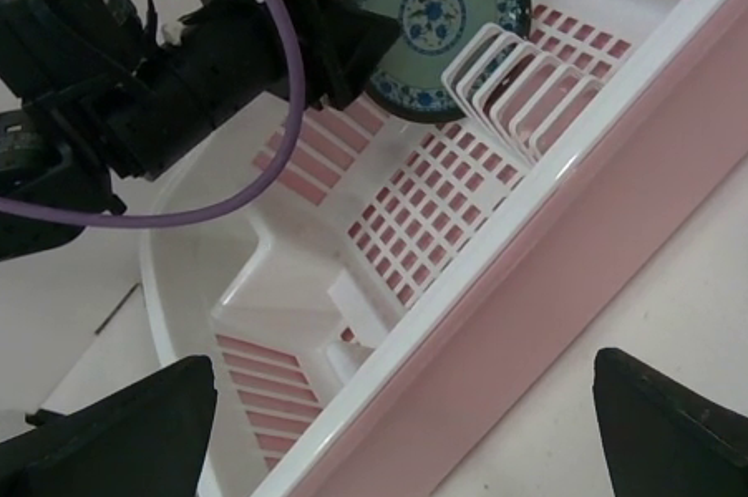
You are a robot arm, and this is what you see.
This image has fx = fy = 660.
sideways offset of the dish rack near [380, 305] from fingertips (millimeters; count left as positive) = +28
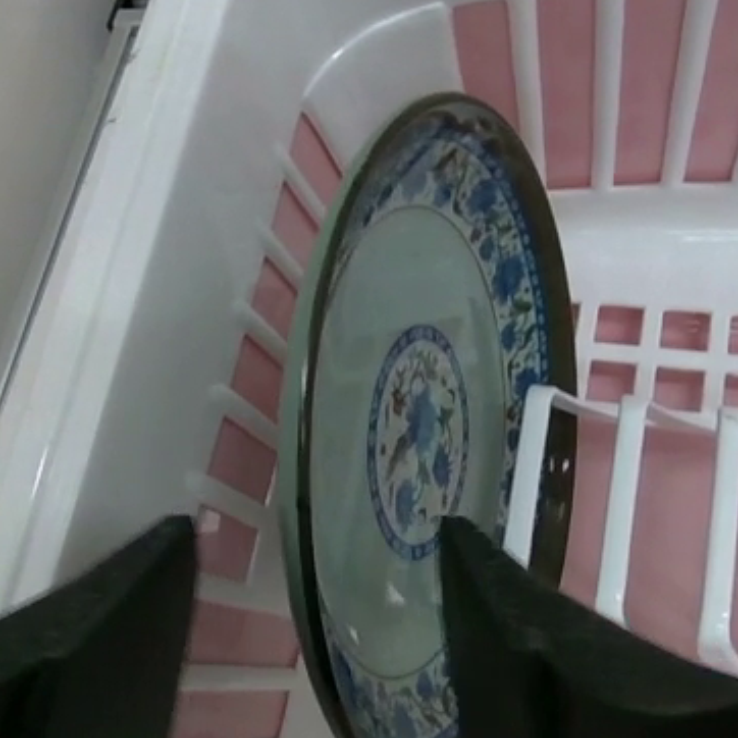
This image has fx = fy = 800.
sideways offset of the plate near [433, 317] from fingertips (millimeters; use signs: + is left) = -26
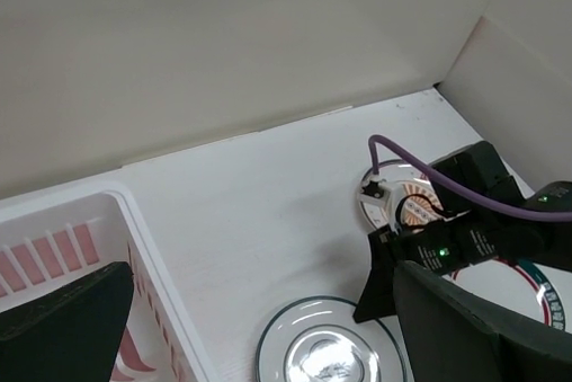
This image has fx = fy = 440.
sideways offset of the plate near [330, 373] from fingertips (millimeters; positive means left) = -70
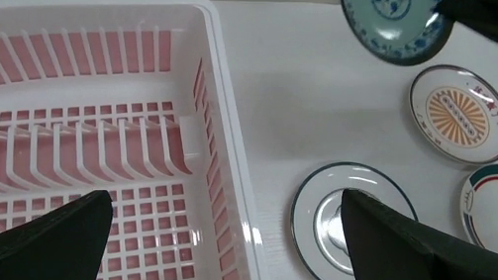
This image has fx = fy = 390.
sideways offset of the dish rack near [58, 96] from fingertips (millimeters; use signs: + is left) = +222
